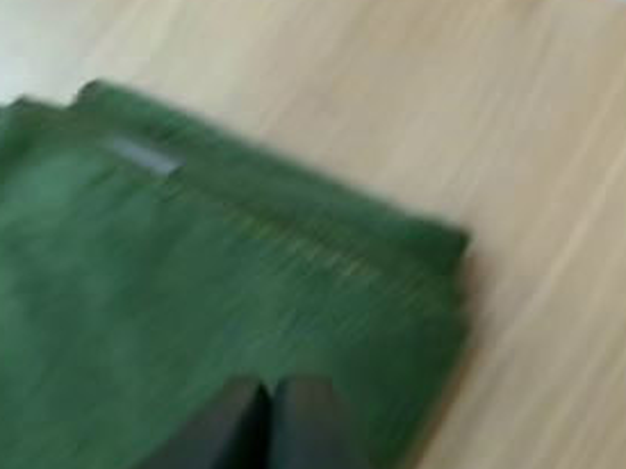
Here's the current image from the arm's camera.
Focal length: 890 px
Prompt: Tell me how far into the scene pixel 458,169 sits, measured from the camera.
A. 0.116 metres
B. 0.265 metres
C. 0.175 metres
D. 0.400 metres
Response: B.

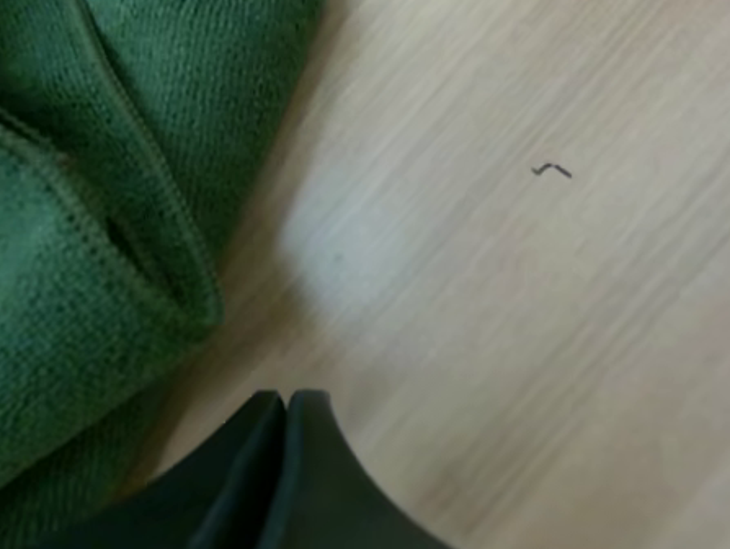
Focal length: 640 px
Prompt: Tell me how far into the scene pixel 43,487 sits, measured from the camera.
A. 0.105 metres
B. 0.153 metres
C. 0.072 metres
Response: B.

